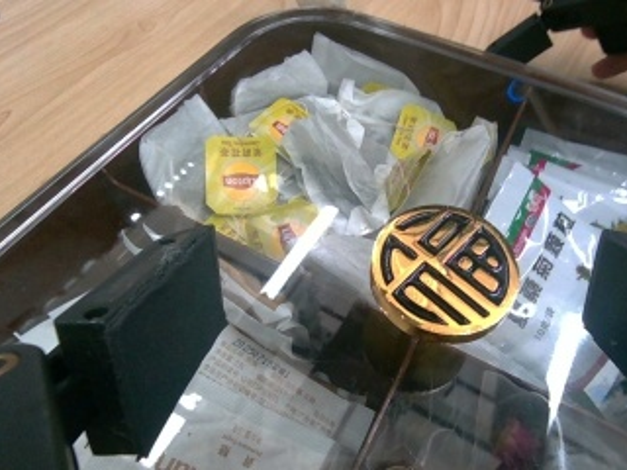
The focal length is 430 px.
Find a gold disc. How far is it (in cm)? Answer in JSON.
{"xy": [443, 265], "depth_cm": 9.4}
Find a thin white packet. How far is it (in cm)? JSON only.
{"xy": [292, 79], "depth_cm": 20.2}
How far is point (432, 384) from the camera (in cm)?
12.5
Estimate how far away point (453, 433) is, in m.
0.12
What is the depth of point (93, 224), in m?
0.15
